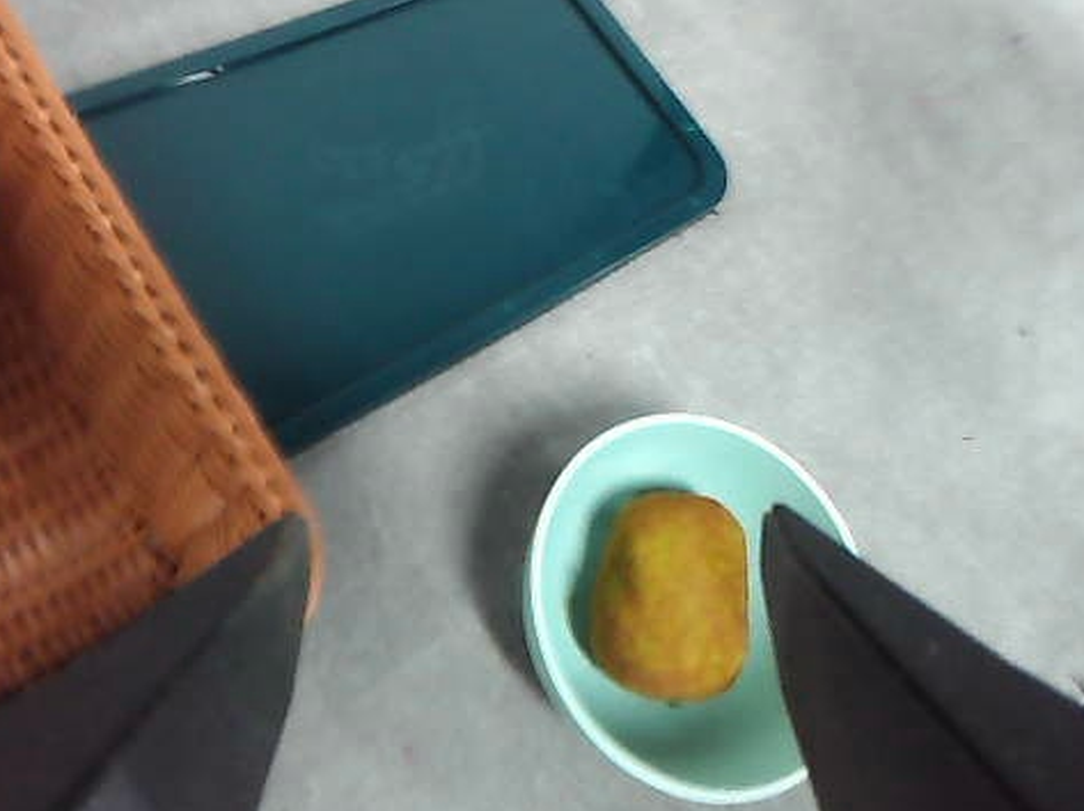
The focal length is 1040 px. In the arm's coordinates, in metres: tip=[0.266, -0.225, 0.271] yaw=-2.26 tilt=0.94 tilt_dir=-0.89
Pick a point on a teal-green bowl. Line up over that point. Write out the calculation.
Teal-green bowl: at (723, 747)
Where the gripper would land: (333, 790)
Gap right in the picture ≈ 0.125 m
Gap up in the picture ≈ 0.014 m
Picture right, in the arm's axes = (cos(yaw), sin(yaw)) = (cos(-2.26), sin(-2.26)) = (-0.636, -0.772)
Picture up, in the arm's axes = (-sin(yaw), cos(yaw)) = (0.772, -0.636)
Move = gap right · picture right + gap up · picture up = 0.125 · (-0.636, -0.772) + 0.014 · (0.772, -0.636) = (-0.069, -0.105) m
New position = tip + move = (0.266, -0.225) + (-0.069, -0.105) = (0.197, -0.330) m
Distance to move = √((-0.069)² + (-0.105)²) = 0.126 m
Lined up to begin with (within 0.02 m)? 0.126 ≥ 0.02, so no
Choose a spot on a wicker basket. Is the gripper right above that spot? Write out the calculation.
Wicker basket: at (56, 454)
Where the gripper would land: (333, 790)
Gap right in the picture ≈ -0.100 m
Gap up in the picture ≈ 0.093 m
Picture right, in the arm's axes = (cos(yaw), sin(yaw)) = (cos(-2.26), sin(-2.26)) = (-0.636, -0.772)
Picture up, in the arm's axes = (-sin(yaw), cos(yaw)) = (0.772, -0.636)
Move = gap right · picture right + gap up · picture up = -0.100 · (-0.636, -0.772) + 0.093 · (0.772, -0.636) = (0.135, 0.018) m
New position = tip + move = (0.266, -0.225) + (0.135, 0.018) = (0.401, -0.207) m
Distance to move = √(0.135² + 0.018²) = 0.136 m
Lined up (within 0.02 m)? 0.136 ≥ 0.02, so no
